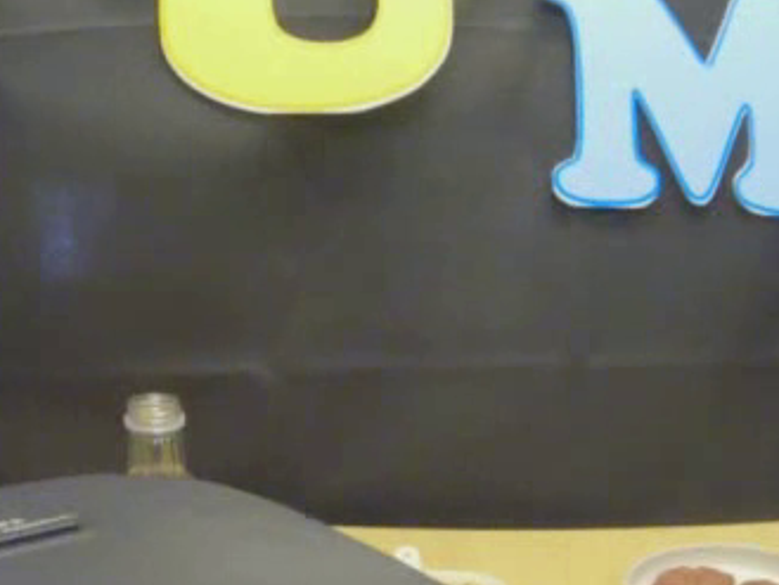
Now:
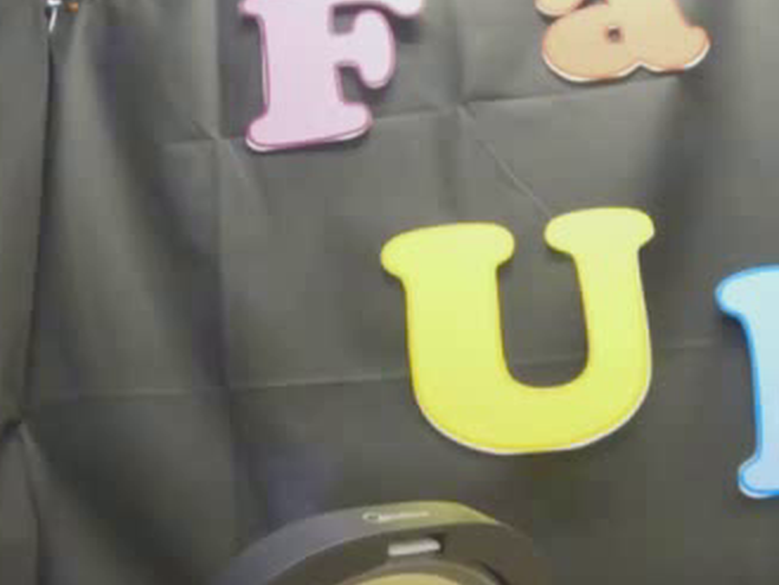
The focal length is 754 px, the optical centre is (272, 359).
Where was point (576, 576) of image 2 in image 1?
[349, 277]
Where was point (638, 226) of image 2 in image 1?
out of view
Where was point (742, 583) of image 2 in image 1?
[551, 313]
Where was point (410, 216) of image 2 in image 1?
out of view
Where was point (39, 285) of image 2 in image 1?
out of view
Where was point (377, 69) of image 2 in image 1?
out of view
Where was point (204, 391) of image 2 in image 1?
out of view
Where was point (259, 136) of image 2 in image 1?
out of view
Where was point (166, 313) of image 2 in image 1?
out of view
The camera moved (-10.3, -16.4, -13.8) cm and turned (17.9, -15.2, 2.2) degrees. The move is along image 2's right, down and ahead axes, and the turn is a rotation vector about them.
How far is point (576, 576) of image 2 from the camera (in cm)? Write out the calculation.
In image 1: (349, 277)
Lens distortion: too large to triangulate
Depth ≈ 82.7 cm
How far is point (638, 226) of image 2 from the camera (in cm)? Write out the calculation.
In image 1: out of view, so can't triangulate
Depth ≈ 85.9 cm
